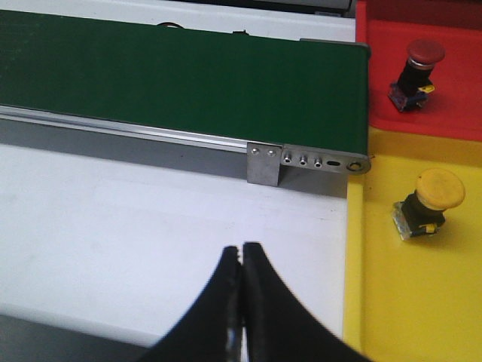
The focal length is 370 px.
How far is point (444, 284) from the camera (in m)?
0.335
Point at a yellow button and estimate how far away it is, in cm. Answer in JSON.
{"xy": [440, 190], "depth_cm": 30.3}
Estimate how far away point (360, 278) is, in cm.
31.9
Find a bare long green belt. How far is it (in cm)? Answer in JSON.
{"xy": [283, 102], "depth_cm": 37.1}
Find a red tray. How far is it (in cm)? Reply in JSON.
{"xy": [387, 24], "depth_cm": 54.4}
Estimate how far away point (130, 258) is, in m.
0.358
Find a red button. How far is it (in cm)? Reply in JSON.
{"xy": [424, 50], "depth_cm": 39.4}
